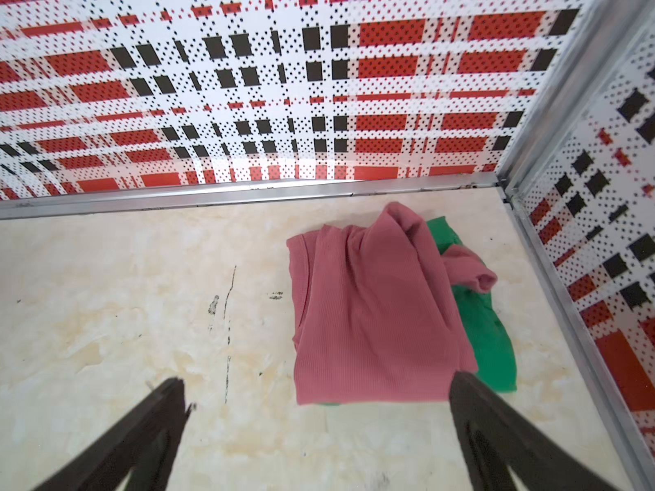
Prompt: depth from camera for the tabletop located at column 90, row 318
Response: 0.325 m

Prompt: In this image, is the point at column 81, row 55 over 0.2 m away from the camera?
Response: yes

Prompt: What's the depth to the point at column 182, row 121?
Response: 0.380 m

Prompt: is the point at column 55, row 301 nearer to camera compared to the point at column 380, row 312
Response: no

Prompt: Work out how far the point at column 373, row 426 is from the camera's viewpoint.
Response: 0.259 m

